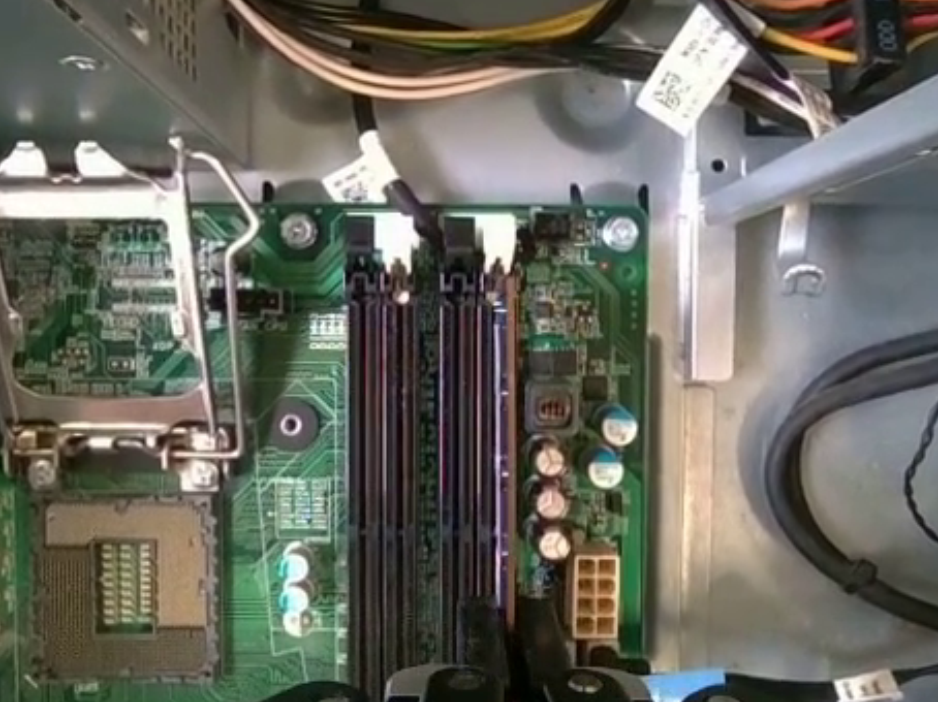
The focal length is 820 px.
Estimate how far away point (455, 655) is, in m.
0.172
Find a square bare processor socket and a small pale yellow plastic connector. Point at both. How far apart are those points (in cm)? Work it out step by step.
Square bare processor socket: pixel (122, 579), depth ≈ 18.5 cm
Small pale yellow plastic connector: pixel (589, 593), depth ≈ 17.7 cm
Offset across the image ≈ 10.5 cm
Depth offset = 18.5 - 17.7 = 0.8 cm
Straight-line distance = √(offset across the image² + depth offset²) = √(10.5² + 0.8²) = 10.5 cm
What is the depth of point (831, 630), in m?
0.203
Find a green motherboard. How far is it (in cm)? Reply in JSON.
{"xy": [610, 331], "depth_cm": 18.6}
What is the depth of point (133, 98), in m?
0.132
